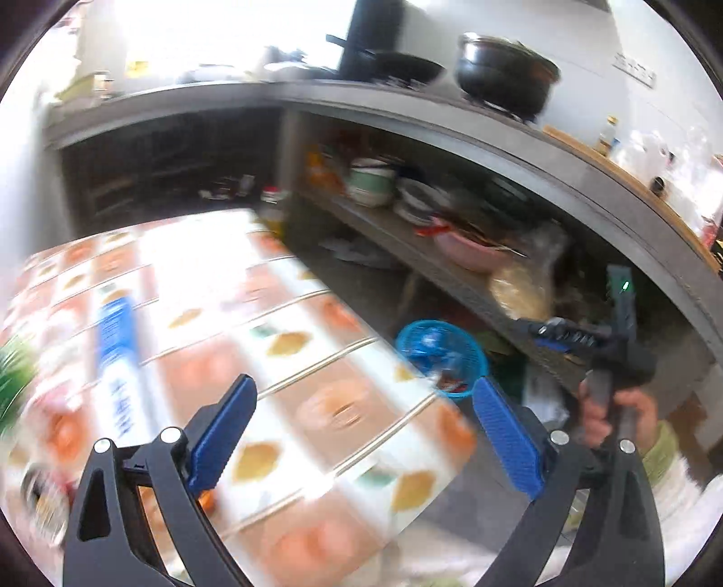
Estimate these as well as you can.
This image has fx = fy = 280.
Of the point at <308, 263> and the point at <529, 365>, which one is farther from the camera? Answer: the point at <308, 263>
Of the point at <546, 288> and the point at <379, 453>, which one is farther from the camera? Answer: the point at <546, 288>
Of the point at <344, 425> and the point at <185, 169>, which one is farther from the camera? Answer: the point at <185, 169>
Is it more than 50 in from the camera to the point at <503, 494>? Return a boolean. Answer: false
